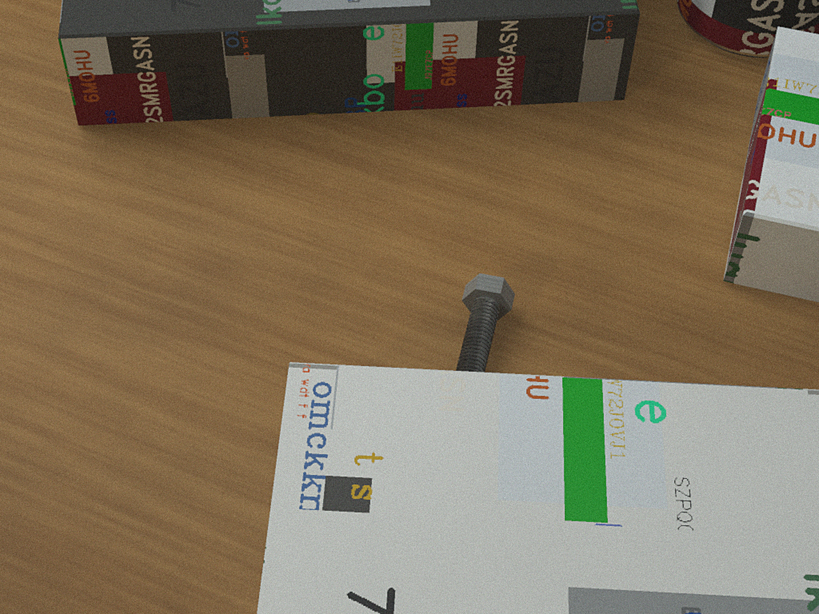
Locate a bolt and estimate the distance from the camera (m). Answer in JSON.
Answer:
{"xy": [483, 318], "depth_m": 0.396}

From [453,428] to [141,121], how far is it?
0.547ft

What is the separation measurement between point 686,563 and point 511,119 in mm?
179

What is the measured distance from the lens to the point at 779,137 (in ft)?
1.35

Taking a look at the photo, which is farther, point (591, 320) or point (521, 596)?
point (591, 320)

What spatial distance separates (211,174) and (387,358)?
0.09 meters

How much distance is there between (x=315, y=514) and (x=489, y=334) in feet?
0.28

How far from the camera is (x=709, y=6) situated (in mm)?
468

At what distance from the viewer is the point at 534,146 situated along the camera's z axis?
45.1 centimetres

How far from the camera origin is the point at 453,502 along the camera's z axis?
13.30 inches

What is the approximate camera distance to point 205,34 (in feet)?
1.40

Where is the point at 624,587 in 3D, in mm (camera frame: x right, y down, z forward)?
(49, 64, 325)

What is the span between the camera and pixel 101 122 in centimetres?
45.2

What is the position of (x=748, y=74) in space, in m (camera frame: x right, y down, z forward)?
(0.113, -0.077, 0.474)

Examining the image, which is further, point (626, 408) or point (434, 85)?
point (434, 85)

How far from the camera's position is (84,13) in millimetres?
430

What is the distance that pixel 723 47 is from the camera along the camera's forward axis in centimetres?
47.5

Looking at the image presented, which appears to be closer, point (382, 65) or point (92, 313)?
point (92, 313)
